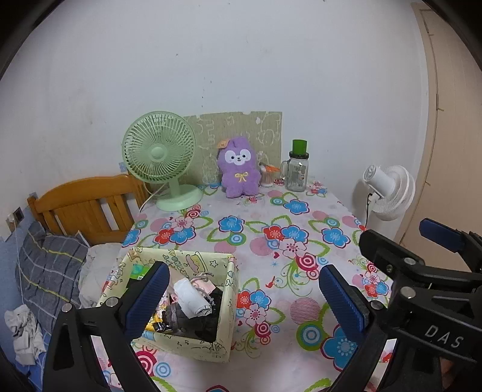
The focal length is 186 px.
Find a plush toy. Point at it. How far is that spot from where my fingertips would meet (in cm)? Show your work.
Where the fingertips would meet: at (242, 259), depth ~ 13.1 cm
Plush toy: at (239, 167), depth ~ 62.9 cm
Ahead = object depth - fingertip depth = 62.9 - 13.1 = 49.8 cm
Right of the fingertips ~ -1.1 cm
Down from the fingertips ~ -18.2 cm
Straight-line distance = sqrt(ahead**2 + right**2 + down**2) = sqrt(49.8**2 + (-1.1)**2 + (-18.2)**2) = 53.0 cm
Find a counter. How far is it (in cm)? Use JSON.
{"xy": [271, 241], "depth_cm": 45.8}
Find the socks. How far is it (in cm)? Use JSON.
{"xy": [192, 298], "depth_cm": 22.3}
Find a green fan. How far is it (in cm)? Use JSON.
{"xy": [159, 157], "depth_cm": 45.4}
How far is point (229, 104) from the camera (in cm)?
61.3
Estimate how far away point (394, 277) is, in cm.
6.9
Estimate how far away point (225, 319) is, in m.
0.202
